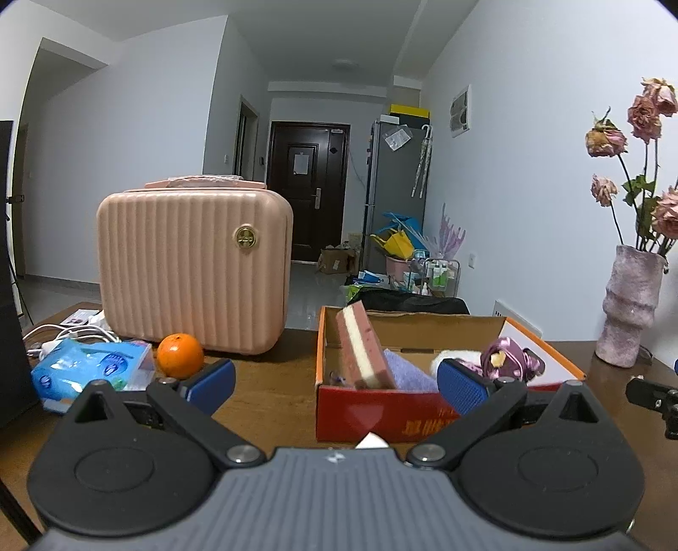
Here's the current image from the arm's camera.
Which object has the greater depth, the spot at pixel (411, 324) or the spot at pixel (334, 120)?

The spot at pixel (334, 120).

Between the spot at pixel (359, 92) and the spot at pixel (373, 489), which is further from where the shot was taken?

The spot at pixel (359, 92).

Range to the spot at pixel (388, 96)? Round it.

Roughly 3.7 metres.

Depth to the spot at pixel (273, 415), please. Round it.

Roughly 0.3 metres.

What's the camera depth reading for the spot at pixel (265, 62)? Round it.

Roughly 3.2 metres.

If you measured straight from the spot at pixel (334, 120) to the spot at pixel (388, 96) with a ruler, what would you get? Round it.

Roughly 1.0 metres.

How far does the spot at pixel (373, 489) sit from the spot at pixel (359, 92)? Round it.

Roughly 4.8 metres.

